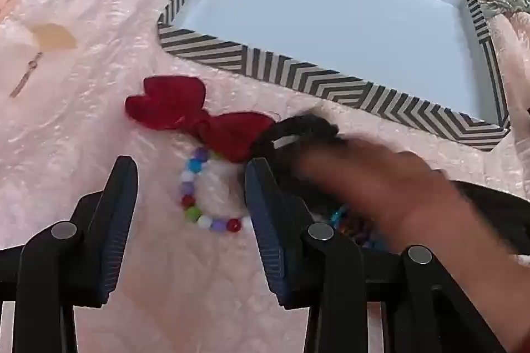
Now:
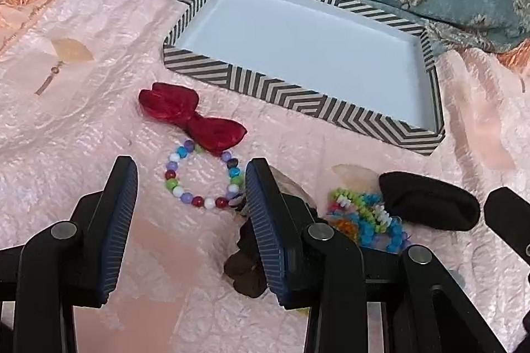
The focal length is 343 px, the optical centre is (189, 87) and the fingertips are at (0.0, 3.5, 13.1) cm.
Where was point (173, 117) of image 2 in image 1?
[173, 121]
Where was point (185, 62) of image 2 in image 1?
[188, 44]
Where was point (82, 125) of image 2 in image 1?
[55, 142]
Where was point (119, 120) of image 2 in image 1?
[101, 132]
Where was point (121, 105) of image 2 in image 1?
[103, 111]
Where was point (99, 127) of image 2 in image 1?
[75, 144]
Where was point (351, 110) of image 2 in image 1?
[402, 100]
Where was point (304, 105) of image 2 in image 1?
[342, 94]
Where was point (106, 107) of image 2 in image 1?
[85, 114]
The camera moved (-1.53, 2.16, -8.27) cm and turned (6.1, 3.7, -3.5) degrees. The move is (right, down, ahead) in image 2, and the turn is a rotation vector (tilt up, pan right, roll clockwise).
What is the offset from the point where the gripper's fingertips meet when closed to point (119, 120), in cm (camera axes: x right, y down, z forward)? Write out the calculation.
Match in image 1: (101, 132)
Lens distortion: small
Corrected for the turn = (101, 132) rotated by (-6.1, -3.7, 3.5) degrees = (71, 165)
Disparity in x = 71 − 119 = -48 px
Pixels from centre = 71 − 189 = -118 px
Depth = (focal length × move right − pixels from centre × move ahead) / disparity = (343 × (-1.53) − (-118) × (-8.27)) / (-48) = (-524.79 − 975.86) / (-48) = -1500.65 / (-48) = 31.3 cm
Right of the camera = (x − centre x) × depth / focal length = (119 − 189) × 31.3 / 343 = -6.4 cm
Down from the camera = (y − centre y) × depth / focal length = (120 − 87) × 31.3 / 343 = 3.0 cm
Offset = (right, down, depth) − fingertips = (-6.4, 3.0, 31.3) − (0.0, 3.5, 13.1) = (-6.4, -0.5, 18.2) cm
Between the fingers? no
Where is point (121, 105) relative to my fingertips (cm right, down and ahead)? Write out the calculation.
Match in image 1: (103, 111)
Lens distortion: small
Corrected for the turn = (103, 111) rotated by (-6.1, -3.7, 3.5) degrees = (75, 143)
Disparity in x = 75 − 121 = -46 px
Pixels from centre = 75 − 189 = -114 px
Depth = (focal length × move right − pixels from centre × move ahead) / disparity = (343 × (-1.53) − (-114) × (-8.27)) / (-46) = (-524.79 − 942.78) / (-46) = -1467.57 / (-46) = 31.9 cm
Right of the camera = (x − centre x) × depth / focal length = (121 − 189) × 31.9 / 343 = -6.3 cm
Down from the camera = (y − centre y) × depth / focal length = (105 − 87) × 31.9 / 343 = 1.7 cm
Offset = (right, down, depth) − fingertips = (-6.3, 1.7, 31.9) − (0.0, 3.5, 13.1) = (-6.3, -1.8, 18.8) cm
Between the fingers? no
